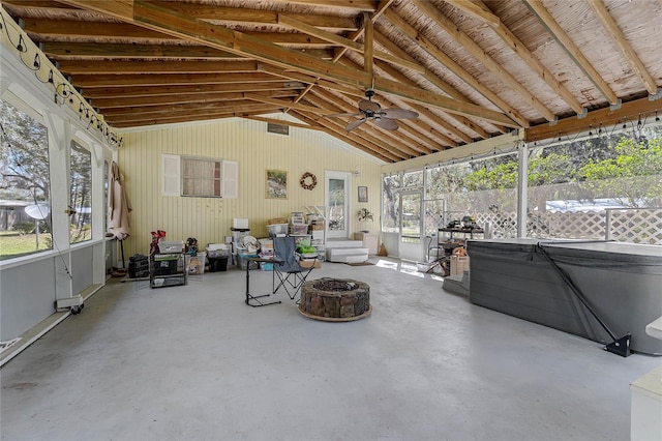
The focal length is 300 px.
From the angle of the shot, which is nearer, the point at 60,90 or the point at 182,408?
the point at 182,408

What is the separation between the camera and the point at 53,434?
5.42 ft

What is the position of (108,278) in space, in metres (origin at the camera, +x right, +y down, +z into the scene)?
(-4.19, 1.10, 5.57)

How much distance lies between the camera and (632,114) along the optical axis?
4.18 metres

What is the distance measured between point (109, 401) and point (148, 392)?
0.22 meters

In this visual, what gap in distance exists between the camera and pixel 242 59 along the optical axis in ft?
14.4

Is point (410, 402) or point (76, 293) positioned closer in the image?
point (410, 402)

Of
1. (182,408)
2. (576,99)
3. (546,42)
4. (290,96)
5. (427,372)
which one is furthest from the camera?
(290,96)

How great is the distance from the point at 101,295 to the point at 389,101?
6.05 m

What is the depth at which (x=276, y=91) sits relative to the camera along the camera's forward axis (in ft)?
20.1

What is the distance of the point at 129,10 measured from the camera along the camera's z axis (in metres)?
2.71

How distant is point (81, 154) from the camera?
15.5 ft

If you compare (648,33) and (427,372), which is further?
(648,33)

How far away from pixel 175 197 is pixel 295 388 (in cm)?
599

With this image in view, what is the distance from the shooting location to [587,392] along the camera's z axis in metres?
2.12

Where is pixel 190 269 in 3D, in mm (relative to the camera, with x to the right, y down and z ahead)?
(-2923, 1025, 6176)

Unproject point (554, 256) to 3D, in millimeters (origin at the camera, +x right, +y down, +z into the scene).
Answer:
(2493, 397, 3297)

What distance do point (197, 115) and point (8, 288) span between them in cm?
474

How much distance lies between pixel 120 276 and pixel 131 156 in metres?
2.59

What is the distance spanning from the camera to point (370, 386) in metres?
2.15

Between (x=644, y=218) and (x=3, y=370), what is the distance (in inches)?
294

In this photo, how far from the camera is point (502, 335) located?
10.2 ft

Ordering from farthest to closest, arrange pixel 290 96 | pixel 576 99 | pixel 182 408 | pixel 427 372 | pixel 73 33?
pixel 290 96
pixel 576 99
pixel 73 33
pixel 427 372
pixel 182 408
